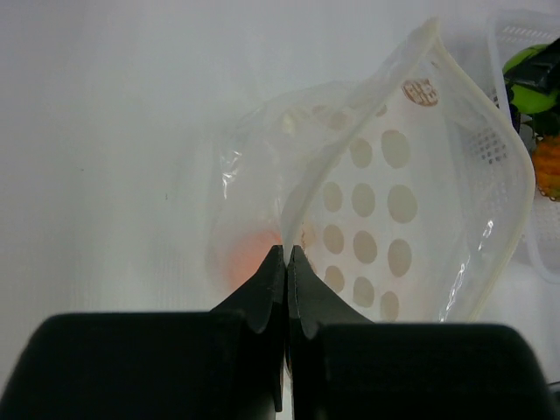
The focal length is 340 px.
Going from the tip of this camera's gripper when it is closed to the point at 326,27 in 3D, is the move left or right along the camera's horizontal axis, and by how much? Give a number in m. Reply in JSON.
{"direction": "right", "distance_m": 0.057}

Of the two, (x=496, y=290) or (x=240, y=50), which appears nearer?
(x=240, y=50)

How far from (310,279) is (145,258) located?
29.1 centimetres

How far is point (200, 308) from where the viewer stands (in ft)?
1.178

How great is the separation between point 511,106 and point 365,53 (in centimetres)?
20.7

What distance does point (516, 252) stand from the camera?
509 mm

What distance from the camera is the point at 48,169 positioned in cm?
33.6

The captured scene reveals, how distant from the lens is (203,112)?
39.4 centimetres

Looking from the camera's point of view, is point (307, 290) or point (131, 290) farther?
point (131, 290)

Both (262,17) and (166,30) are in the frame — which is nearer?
(166,30)

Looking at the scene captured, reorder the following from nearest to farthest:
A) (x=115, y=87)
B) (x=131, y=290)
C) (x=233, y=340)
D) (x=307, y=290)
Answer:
1. (x=233, y=340)
2. (x=307, y=290)
3. (x=131, y=290)
4. (x=115, y=87)

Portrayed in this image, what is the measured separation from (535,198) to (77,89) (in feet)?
2.138

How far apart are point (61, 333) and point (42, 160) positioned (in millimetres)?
378

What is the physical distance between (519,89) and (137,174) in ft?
1.563

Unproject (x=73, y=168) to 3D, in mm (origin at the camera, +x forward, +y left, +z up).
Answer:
(343, 214, 43)

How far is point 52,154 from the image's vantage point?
33.9 centimetres

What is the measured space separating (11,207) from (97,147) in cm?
9.6

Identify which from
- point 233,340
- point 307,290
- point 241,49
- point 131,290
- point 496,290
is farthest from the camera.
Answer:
point 496,290

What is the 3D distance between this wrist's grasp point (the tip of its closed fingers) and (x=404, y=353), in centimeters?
11.8

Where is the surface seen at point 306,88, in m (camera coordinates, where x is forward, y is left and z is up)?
(0.442, -0.029, 0.158)

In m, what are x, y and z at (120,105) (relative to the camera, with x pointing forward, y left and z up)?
(0.367, 0.178, 0.114)

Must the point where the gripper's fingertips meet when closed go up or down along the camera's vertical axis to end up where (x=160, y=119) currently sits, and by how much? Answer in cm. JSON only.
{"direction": "up", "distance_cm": 12.0}

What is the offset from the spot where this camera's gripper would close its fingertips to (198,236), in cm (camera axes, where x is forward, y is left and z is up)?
(22.1, 9.4, -0.9)

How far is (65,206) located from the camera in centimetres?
33.5

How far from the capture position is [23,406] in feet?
0.096

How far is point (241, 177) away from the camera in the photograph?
396mm

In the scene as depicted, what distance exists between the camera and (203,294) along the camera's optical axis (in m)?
0.362
